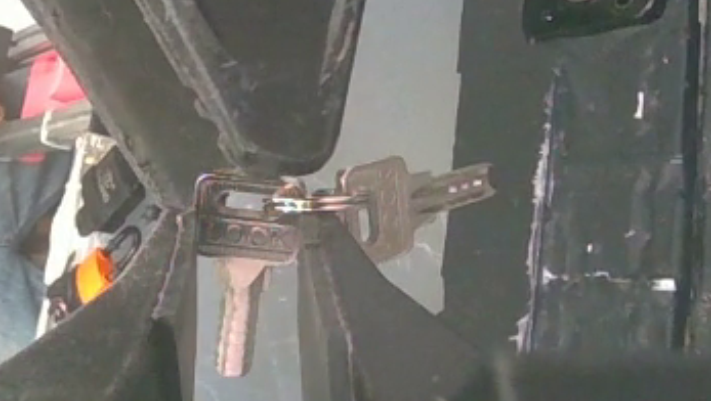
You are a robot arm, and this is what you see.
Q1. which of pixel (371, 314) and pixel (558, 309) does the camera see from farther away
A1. pixel (558, 309)

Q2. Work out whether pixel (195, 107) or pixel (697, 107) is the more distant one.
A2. pixel (697, 107)

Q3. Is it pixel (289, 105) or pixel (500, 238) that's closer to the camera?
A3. pixel (289, 105)

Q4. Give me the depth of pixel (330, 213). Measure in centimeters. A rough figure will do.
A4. ~14 cm

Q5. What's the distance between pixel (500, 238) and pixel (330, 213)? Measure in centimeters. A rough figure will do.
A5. ~29 cm

